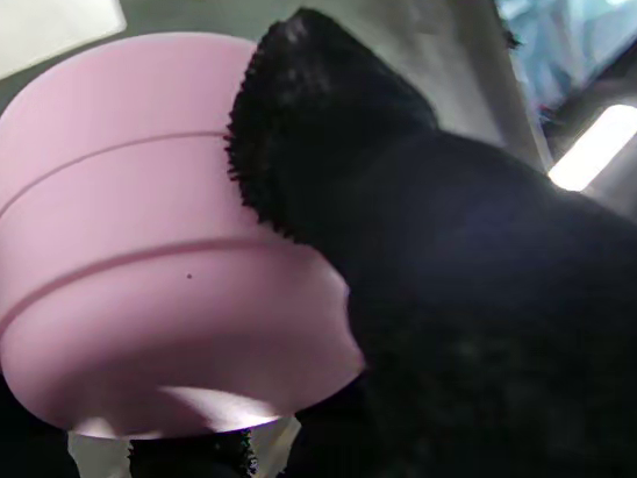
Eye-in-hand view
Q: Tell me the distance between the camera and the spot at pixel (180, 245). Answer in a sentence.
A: The z-distance from the camera to the spot at pixel (180, 245) is 0.08 meters.
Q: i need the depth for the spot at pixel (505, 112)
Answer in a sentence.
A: The z-distance from the camera to the spot at pixel (505, 112) is 1.47 meters.
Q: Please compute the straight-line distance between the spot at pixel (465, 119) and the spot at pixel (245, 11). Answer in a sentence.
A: The direct distance between the spot at pixel (465, 119) and the spot at pixel (245, 11) works out to 0.61 meters.
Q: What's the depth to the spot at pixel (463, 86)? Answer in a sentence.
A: The spot at pixel (463, 86) appears at a camera distance of 1.35 meters.
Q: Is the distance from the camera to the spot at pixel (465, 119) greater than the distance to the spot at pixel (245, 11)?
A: yes
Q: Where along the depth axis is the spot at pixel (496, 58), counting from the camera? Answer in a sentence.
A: The spot at pixel (496, 58) is at a depth of 1.42 meters.
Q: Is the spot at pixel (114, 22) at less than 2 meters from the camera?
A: yes
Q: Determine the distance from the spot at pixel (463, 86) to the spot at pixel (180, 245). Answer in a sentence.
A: The actual distance between the spot at pixel (463, 86) and the spot at pixel (180, 245) is close to 1.34 meters.
